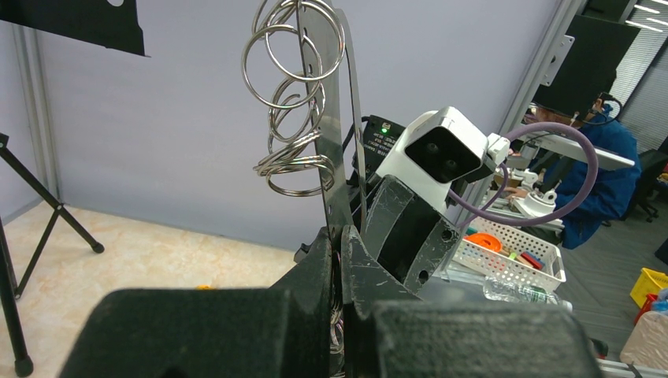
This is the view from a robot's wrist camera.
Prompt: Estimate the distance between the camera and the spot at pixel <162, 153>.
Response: 80.2cm

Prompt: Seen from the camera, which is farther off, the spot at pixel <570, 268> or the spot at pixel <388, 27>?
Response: The spot at pixel <570, 268>

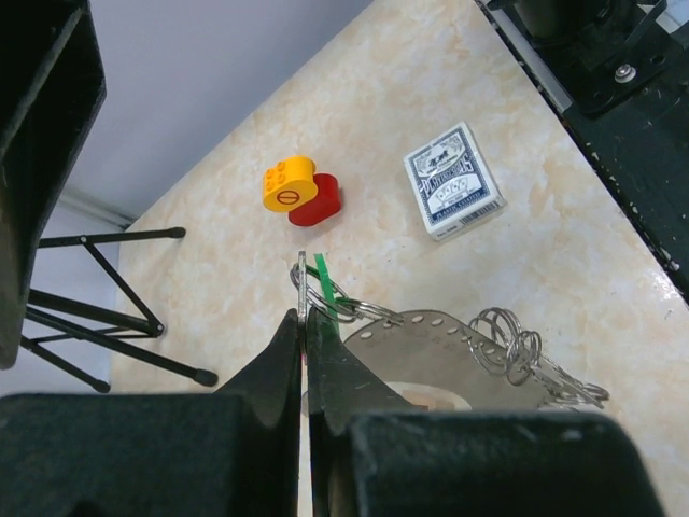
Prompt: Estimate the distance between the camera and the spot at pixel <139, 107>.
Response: 72.2cm

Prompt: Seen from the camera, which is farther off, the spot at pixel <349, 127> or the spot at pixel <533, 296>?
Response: The spot at pixel <349, 127>

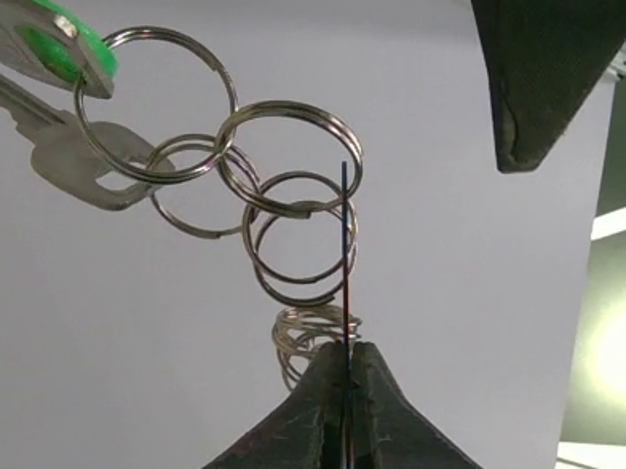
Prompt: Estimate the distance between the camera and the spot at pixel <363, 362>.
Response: 13.2cm

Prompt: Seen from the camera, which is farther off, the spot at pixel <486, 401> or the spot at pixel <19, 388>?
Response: The spot at pixel <486, 401>

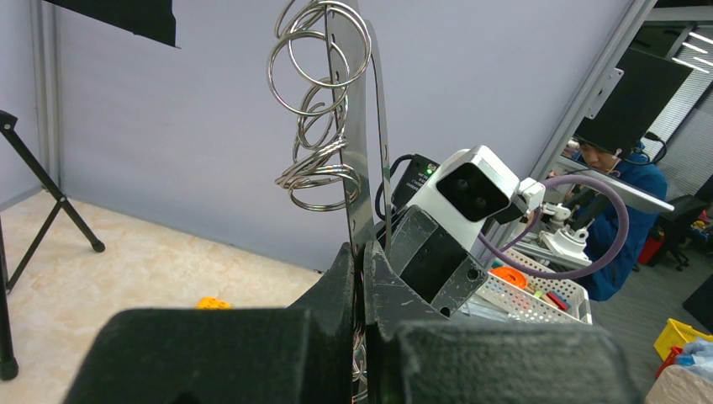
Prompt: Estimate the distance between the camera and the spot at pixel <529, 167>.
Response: 78.6cm

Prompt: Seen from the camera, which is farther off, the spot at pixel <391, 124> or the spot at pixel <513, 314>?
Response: The spot at pixel <513, 314>

